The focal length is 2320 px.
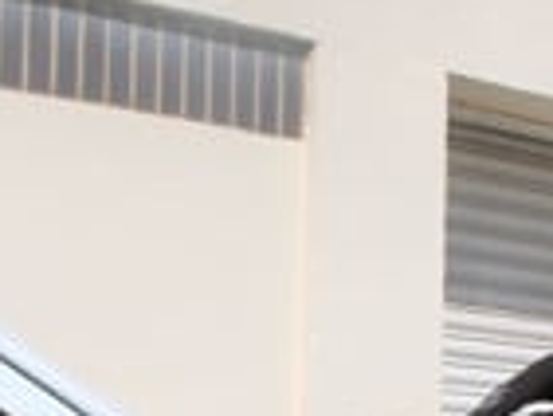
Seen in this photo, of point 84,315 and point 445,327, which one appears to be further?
point 445,327

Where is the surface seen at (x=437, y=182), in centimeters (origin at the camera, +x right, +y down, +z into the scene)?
(37, -6, 540)

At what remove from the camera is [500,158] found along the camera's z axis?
5.94m

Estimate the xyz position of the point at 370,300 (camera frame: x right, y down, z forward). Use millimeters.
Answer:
(209, 206, 5228)

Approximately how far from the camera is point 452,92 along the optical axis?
18.5 feet

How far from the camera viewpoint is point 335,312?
16.9ft

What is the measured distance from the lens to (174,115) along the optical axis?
497 centimetres

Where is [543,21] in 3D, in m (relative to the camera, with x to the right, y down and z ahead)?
(0.65, -0.46, 5.72)

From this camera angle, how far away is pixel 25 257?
15.3 ft

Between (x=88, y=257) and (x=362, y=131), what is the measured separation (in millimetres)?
794

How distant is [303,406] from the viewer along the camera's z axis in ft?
16.8

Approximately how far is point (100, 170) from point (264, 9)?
547 mm

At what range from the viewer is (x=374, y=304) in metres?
5.23

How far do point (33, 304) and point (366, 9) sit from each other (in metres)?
1.13

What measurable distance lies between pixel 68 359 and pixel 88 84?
557mm

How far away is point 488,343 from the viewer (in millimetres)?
5917

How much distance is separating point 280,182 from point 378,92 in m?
0.35

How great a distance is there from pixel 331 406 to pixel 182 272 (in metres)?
0.49

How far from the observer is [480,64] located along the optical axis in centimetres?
554
